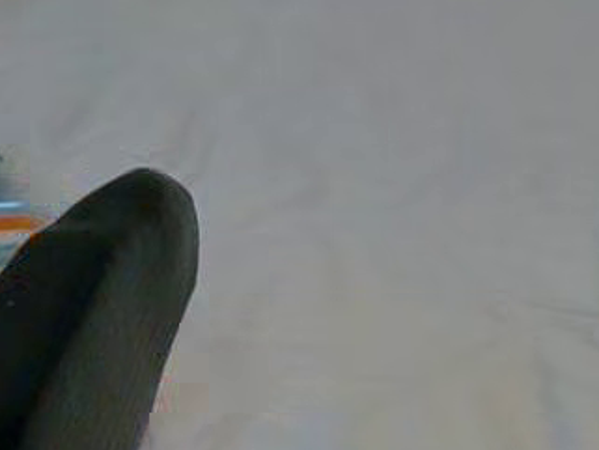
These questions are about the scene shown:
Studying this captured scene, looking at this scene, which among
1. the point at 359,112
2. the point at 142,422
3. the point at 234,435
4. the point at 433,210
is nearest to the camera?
the point at 142,422

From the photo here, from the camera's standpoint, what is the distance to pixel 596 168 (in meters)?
0.397

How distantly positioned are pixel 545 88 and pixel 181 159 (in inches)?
9.11

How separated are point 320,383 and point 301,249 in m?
0.078

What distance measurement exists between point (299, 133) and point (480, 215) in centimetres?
12.3

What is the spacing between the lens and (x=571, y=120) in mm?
436

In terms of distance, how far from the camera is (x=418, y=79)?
484mm

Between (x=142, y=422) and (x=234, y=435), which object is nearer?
(x=142, y=422)

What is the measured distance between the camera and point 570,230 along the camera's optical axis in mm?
358

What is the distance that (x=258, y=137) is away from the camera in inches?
17.28

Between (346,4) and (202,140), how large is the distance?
0.208m

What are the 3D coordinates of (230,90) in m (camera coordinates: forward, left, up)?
(0.485, 0.043, 0.086)

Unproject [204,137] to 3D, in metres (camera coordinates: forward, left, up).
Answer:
(0.441, 0.054, 0.051)

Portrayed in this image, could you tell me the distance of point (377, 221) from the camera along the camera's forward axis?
1.223 ft

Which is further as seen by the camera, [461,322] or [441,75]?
[441,75]

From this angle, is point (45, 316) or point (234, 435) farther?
point (234, 435)

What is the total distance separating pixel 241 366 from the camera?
0.308 metres

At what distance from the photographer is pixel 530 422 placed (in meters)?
0.278

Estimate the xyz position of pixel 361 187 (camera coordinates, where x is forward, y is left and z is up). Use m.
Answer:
(0.396, -0.033, 0.020)

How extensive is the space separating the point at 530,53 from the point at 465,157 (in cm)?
14.2

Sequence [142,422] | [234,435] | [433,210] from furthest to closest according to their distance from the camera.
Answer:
[433,210] → [234,435] → [142,422]

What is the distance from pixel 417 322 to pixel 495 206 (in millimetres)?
90

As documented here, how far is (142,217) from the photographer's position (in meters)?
0.088
